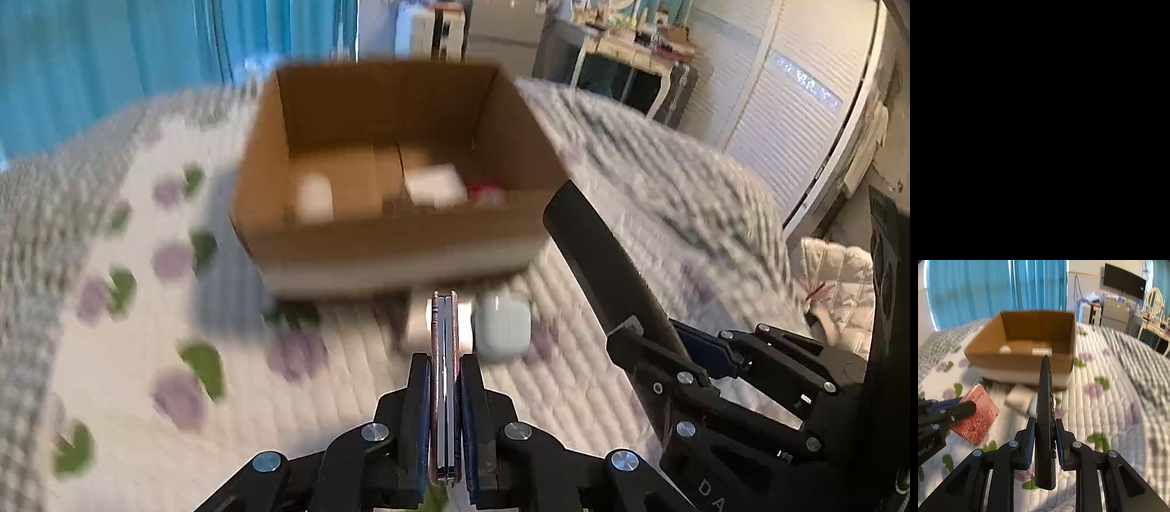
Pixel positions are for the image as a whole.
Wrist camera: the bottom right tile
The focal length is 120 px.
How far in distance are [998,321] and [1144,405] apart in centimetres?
42.3

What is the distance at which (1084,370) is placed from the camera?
0.287 meters

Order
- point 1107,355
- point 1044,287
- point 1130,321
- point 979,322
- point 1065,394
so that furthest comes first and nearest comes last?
point 1044,287, point 1130,321, point 979,322, point 1107,355, point 1065,394

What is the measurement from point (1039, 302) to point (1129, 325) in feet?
5.273

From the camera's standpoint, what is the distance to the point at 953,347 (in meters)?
0.339

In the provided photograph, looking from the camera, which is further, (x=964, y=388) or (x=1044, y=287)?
(x=1044, y=287)

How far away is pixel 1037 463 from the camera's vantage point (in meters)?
0.080

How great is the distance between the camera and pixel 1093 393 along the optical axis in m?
0.240

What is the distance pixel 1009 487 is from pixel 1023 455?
0.024 meters

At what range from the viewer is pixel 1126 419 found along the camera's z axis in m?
0.170

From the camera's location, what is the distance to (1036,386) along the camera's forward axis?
0.263 meters

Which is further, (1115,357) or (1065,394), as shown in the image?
(1115,357)

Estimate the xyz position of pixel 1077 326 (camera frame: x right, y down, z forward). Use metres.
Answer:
(0.127, -0.231, 0.412)

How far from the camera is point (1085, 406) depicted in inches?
8.82

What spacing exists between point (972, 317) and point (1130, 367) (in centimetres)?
149.6

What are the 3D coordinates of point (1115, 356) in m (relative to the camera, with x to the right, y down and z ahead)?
(0.225, -0.095, 0.325)

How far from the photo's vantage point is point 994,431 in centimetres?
21.2
